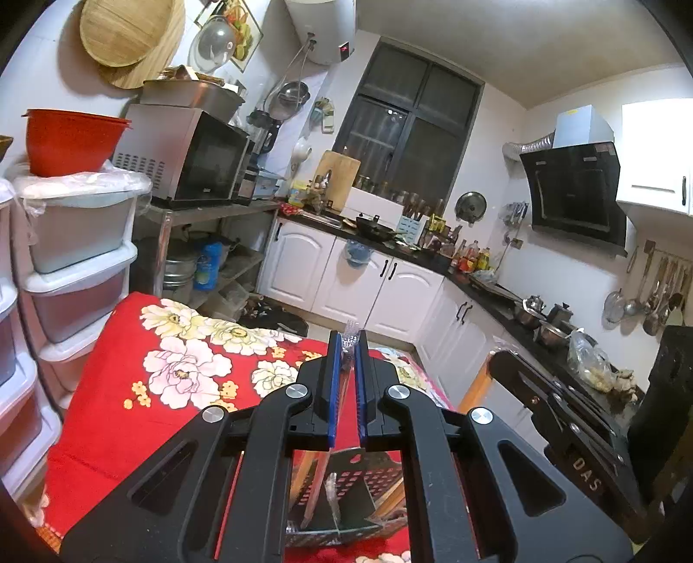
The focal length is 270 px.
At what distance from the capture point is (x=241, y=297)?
1413 mm

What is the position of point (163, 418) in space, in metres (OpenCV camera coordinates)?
(-0.273, 0.212, 0.288)

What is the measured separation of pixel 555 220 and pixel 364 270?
138.0cm

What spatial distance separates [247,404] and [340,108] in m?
2.306

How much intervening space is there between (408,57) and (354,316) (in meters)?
2.545

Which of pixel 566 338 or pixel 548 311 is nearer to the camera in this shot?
pixel 566 338

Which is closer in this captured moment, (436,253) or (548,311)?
(548,311)

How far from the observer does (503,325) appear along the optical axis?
1.052 meters

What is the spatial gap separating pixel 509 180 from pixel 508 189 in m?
0.103

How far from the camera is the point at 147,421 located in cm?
26.7

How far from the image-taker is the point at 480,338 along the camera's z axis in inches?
47.83

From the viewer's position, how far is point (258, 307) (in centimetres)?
178.6

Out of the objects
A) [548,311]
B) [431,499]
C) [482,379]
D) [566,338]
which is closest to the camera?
[431,499]

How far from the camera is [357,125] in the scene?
86.89 inches

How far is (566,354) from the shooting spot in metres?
0.716

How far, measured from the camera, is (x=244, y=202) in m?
1.116

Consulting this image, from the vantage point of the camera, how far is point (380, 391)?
81 mm

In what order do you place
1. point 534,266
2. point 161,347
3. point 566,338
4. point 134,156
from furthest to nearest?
point 534,266
point 566,338
point 134,156
point 161,347

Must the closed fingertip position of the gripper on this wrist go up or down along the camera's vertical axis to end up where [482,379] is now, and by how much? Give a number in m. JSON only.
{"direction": "down", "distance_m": 0.033}

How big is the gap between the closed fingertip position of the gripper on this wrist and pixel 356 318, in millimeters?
1824

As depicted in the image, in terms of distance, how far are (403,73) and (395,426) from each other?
2.860m

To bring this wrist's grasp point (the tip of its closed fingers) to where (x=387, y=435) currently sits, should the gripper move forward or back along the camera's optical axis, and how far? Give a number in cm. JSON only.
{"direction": "back", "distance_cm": 6.7}

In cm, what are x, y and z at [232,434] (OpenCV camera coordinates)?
(-3.2, 4.5, 6.2)

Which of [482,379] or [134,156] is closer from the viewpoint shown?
[482,379]

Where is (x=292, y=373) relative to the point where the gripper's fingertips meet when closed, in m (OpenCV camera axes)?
(-0.106, 0.157, 0.368)

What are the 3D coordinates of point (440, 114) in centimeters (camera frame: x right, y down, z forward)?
(90.5, -155.7, 210.9)

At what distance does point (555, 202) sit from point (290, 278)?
1893mm
